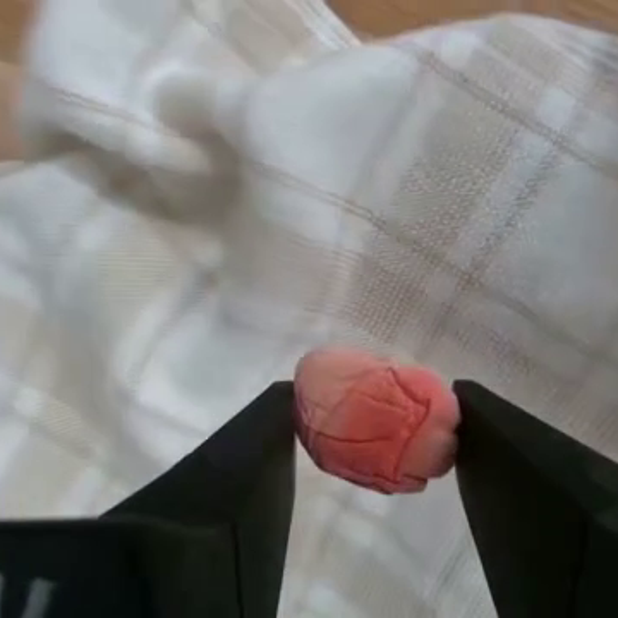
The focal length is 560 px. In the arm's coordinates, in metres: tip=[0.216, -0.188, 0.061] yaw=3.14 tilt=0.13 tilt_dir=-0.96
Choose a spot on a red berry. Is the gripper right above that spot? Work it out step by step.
Red berry: at (373, 421)
Going straight down, the gripper lands at: (382, 404)
Error right in the image ≈ -0.002 m
Error up in the image ≈ 0.003 m
Image right, in the arm's axes = (cos(yaw), sin(yaw)) = (cos(3.14), sin(3.14)) = (-1.000, 0.002)
Image up, in the arm's axes = (-sin(yaw), cos(yaw)) = (-0.002, -1.000)
Move = error right · image right + error up · image up = -0.002 · (-1.000, 0.002) + 0.003 · (-0.002, -1.000) = (0.002, -0.003) m
Goal = tip + move = (0.216, -0.188) + (0.002, -0.003) = (0.218, -0.191) m
Distance to move = √(0.002² + (-0.003)²) = 0.004 m
Lined up (within 0.02 m)? 0.004 < 0.02, so yes
